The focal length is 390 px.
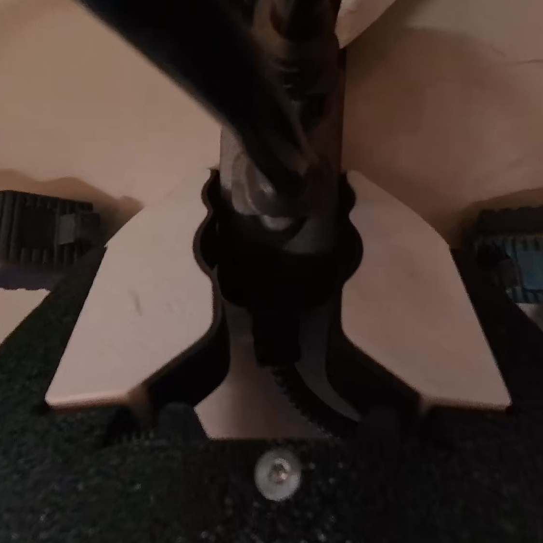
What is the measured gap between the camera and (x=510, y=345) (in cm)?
7.2

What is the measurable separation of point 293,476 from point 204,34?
54 millimetres

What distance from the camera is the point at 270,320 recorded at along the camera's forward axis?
127 mm

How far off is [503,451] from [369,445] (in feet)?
0.065

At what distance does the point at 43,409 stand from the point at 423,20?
15.7 centimetres

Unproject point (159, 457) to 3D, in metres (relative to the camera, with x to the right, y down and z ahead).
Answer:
(-0.014, 0.023, 0.056)

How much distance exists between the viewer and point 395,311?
77 millimetres

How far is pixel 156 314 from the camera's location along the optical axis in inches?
3.07

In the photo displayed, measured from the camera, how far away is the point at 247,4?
87 mm

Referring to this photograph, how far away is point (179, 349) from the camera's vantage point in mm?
72

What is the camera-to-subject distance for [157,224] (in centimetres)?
9.9

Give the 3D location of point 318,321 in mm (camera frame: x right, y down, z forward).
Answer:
(18, 17, 153)

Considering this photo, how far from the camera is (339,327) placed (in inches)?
2.96

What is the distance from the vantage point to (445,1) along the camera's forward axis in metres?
0.125

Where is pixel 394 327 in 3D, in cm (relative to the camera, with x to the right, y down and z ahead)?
(2.3, 1.0, 7.5)
